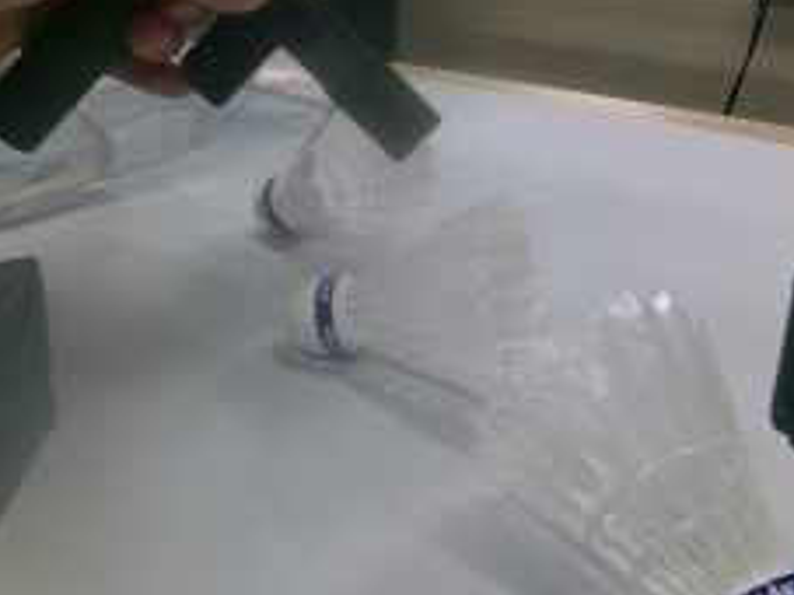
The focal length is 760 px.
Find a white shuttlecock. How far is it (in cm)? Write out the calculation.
Position in the image: (428, 313)
Edges: (398, 254), (463, 391)
Apparent size = sqrt((463 - 398)^2 + (391 - 254)^2) = 152 px
Actual size: about 4.4 cm
Distance from the camera = focal length * actual size / apparent size = 760 * 4.4 / 152 = 22.0 cm
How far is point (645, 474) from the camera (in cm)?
14.9
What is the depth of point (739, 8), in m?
1.40
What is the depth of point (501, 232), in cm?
21.1
